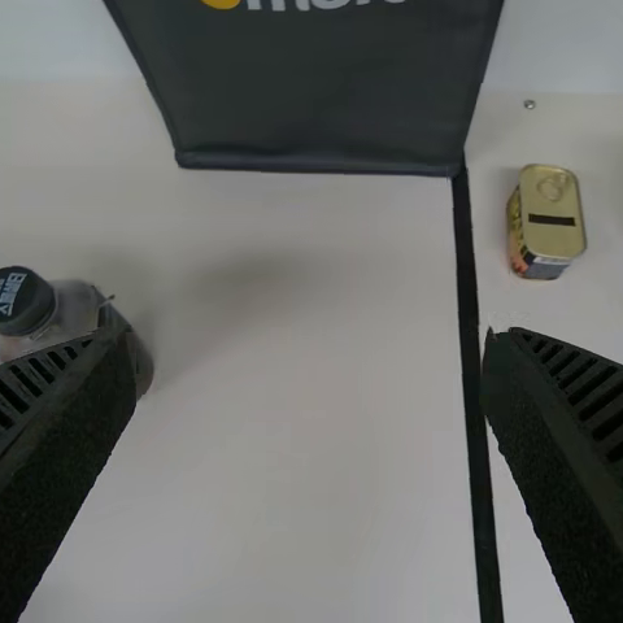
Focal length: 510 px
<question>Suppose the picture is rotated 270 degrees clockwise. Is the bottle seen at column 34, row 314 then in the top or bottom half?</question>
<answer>bottom</answer>
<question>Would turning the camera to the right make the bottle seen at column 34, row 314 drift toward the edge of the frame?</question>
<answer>yes</answer>
